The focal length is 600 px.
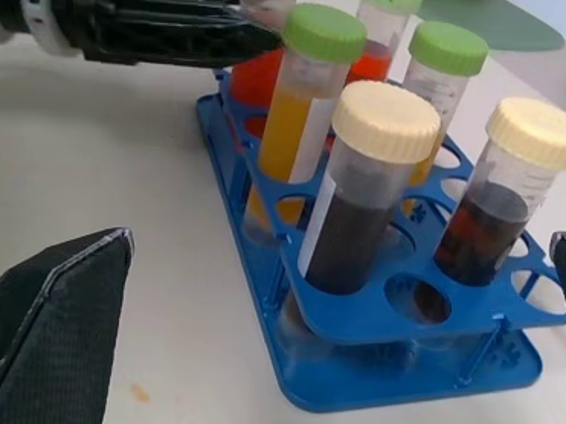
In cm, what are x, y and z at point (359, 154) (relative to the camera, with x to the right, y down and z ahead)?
(2.4, -1.8, 18.9)

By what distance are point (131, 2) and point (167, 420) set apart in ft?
0.589

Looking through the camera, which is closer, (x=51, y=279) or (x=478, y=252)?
(x=51, y=279)

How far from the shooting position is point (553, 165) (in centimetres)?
20.7

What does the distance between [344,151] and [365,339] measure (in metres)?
0.067

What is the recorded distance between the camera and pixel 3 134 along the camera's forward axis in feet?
1.064

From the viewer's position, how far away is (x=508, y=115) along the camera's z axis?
21.3 cm

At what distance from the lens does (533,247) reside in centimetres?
28.8

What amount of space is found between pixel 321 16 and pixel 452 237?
102mm

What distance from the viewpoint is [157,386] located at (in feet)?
0.738

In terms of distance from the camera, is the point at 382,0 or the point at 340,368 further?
the point at 382,0

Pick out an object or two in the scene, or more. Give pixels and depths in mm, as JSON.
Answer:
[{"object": "rack", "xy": [386, 313], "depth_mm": 222}]

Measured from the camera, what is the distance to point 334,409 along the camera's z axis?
9.17 inches

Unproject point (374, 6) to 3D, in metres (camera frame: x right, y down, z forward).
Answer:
(0.048, -0.106, 0.312)

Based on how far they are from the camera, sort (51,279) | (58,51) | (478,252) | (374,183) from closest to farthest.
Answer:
(51,279), (374,183), (478,252), (58,51)

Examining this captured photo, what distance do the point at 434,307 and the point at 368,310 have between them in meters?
0.036

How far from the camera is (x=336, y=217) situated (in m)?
0.206

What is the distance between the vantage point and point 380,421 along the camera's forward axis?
235 millimetres
